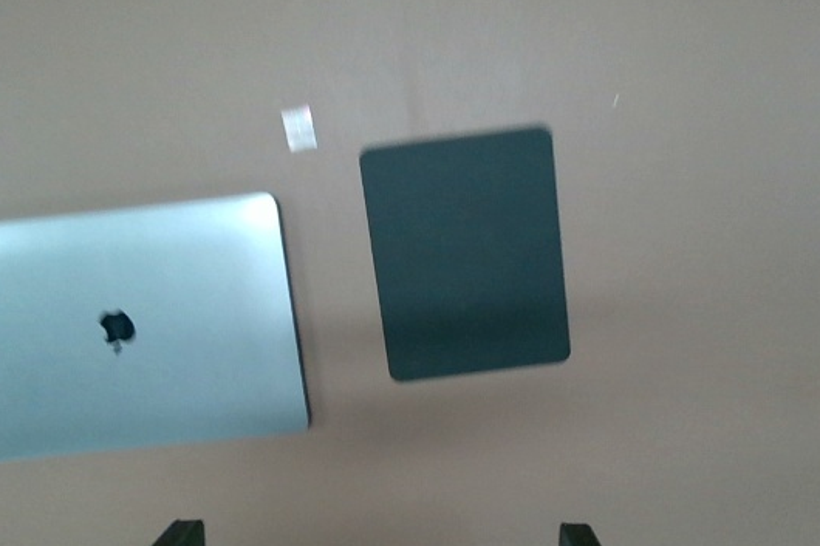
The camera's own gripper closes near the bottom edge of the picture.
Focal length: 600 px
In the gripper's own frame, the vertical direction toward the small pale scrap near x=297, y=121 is up.
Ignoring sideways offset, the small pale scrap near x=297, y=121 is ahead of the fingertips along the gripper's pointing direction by 34.7 cm.
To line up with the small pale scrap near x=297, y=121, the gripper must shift left.
